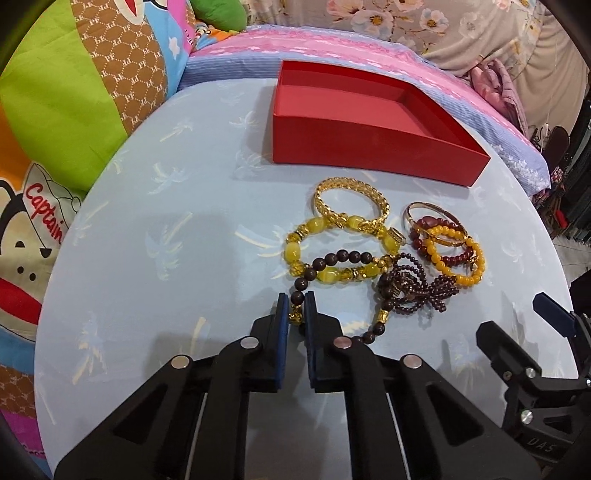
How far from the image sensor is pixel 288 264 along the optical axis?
0.146 meters

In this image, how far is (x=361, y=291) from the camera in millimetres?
139

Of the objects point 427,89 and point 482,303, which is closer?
point 482,303

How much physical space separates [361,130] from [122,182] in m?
0.232

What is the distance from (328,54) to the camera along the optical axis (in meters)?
0.411

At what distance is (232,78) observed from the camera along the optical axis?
1.246 feet

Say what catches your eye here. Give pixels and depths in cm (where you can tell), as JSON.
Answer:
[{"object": "gold chain bangle", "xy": [347, 201]}, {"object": "dark bead bracelet", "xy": [334, 259]}, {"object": "thin gold bangle", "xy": [436, 214]}, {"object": "table", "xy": [148, 259], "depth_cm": 13.7}, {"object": "yellow stone bracelet", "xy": [314, 255]}, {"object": "amber bead bracelet", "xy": [458, 259]}]

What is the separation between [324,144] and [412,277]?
127 millimetres

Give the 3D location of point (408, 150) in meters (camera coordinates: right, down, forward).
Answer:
(0.104, -0.083, 0.181)

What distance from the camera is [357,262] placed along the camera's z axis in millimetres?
147

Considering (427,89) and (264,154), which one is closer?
(264,154)

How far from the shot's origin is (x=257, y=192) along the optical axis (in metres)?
0.178

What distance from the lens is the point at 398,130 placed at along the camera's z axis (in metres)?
0.163

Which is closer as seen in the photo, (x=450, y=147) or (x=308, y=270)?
(x=308, y=270)

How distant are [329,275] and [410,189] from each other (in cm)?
13.0

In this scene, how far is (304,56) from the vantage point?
1.203ft

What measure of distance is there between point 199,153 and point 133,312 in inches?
6.31

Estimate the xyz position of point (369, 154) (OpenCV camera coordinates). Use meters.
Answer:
(0.067, -0.077, 0.187)
